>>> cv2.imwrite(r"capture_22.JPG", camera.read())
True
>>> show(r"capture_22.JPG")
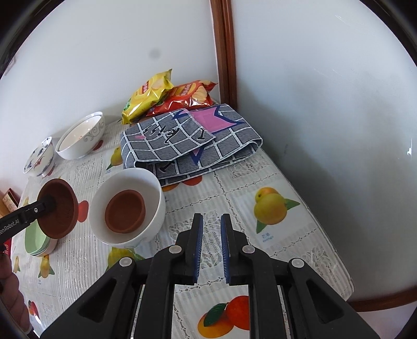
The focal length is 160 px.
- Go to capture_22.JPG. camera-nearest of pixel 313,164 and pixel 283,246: Pixel 283,246.
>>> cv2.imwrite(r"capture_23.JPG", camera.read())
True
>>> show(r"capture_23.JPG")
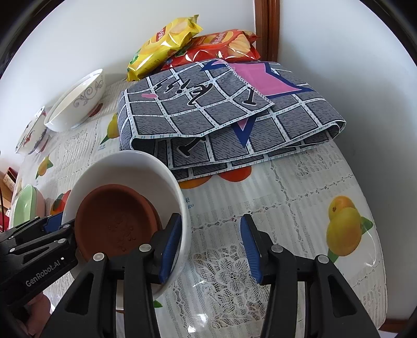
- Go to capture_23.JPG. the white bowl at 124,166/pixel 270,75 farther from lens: Pixel 270,75.
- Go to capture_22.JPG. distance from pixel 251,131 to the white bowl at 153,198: 7.7 inches.
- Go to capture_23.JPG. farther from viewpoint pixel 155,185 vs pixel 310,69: Pixel 310,69.
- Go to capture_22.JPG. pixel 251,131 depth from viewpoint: 10.7 inches.
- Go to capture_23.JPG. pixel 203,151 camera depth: 6.1 inches.
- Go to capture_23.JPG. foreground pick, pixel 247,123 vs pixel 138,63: Pixel 247,123.
